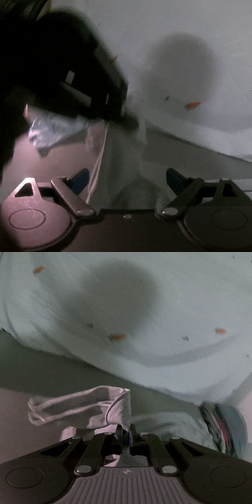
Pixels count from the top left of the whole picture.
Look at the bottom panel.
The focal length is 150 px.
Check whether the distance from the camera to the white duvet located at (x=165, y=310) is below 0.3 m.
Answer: no
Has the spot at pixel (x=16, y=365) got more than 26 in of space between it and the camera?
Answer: no
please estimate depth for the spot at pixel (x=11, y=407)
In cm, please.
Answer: 28.3
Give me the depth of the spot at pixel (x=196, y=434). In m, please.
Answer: 0.544
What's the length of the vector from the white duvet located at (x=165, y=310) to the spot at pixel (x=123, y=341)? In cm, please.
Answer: 21.7
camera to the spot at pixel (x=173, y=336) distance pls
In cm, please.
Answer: 57.5
